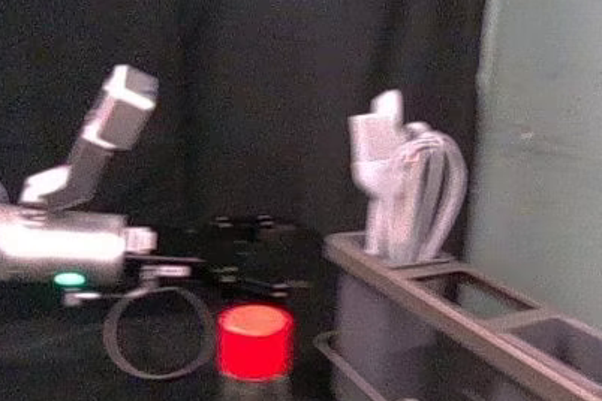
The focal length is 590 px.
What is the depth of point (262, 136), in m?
0.944
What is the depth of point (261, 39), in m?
0.884
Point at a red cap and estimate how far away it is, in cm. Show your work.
Pixel: (253, 329)
Edge pixels: (255, 304), (255, 379)
Span in pixels = 379 - 304 = 75 px
Physical span ≈ 3.4 cm
Depth = focal length × physical span / span in pixels = 590 × 3.4 / 75 = 26.7 cm
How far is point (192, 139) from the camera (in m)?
0.894
